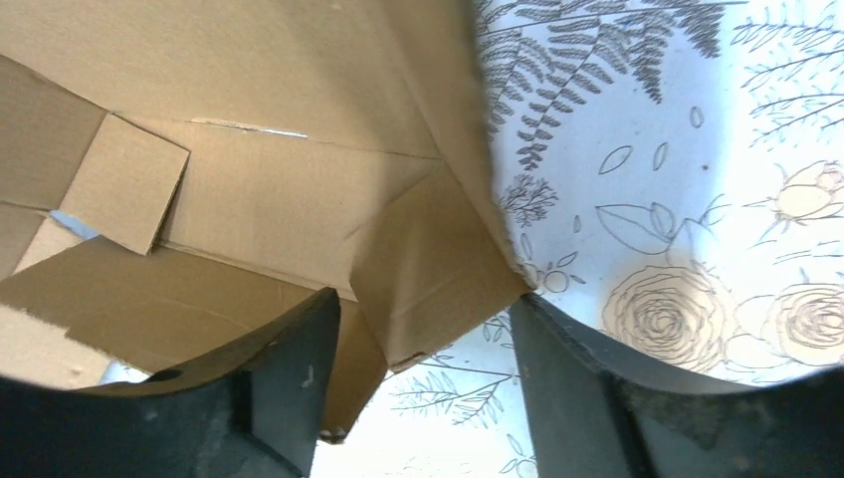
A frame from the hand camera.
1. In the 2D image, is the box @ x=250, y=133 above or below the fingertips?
Above.
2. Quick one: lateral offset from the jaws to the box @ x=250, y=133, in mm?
Left: 74 millimeters.
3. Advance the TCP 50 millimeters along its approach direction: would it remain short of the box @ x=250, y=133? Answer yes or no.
Yes.
